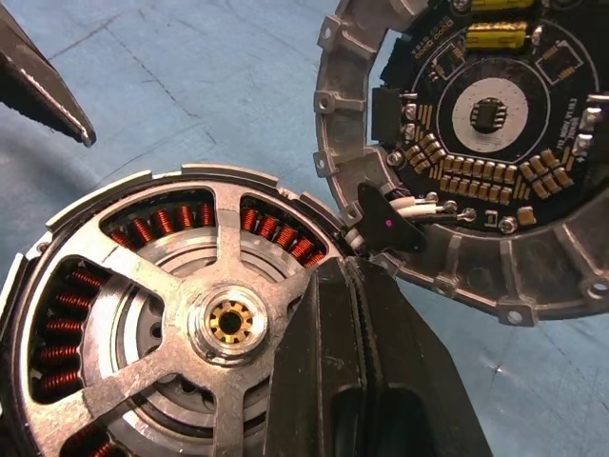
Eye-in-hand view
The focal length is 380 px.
point-to-point distance the lid at (x=475, y=144)–the spoked rotor at (x=206, y=314): 74 mm
spatial distance the surface at (x=194, y=127) to the surface at (x=31, y=390): 121 mm
d(the surface at (x=376, y=353), the surface at (x=21, y=408)): 71 mm
the spoked rotor at (x=206, y=314) distance from lens: 87 mm
sensor-to-lid at (x=475, y=144) distance: 88 mm
